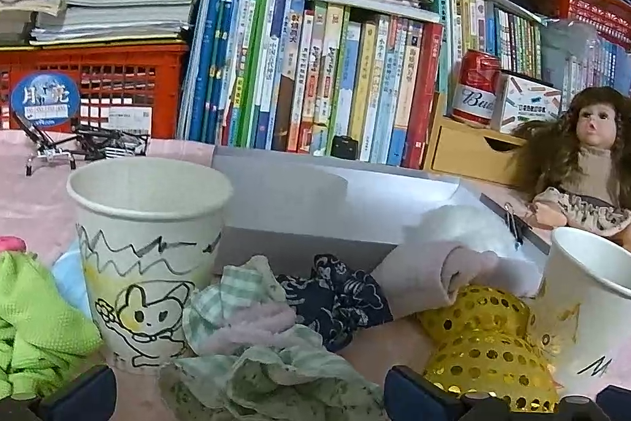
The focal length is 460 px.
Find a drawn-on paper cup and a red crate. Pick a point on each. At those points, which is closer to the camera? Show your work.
Drawn-on paper cup: at (149, 253), depth ≈ 17.9 cm
Red crate: at (61, 88), depth ≈ 55.2 cm
Comparison: 17.9 < 55.2
Closer: drawn-on paper cup
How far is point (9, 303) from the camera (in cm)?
15.9
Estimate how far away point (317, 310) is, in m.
0.23
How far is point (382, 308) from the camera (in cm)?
24.5
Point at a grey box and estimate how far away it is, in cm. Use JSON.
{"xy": [336, 216], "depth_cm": 32.8}
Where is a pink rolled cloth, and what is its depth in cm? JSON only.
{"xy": [435, 272], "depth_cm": 23.8}
